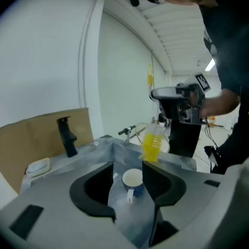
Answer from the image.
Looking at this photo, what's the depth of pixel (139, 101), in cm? 135 centimetres.
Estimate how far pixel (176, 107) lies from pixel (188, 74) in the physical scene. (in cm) 541 centimetres.
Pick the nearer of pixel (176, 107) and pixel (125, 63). Pixel (176, 107).
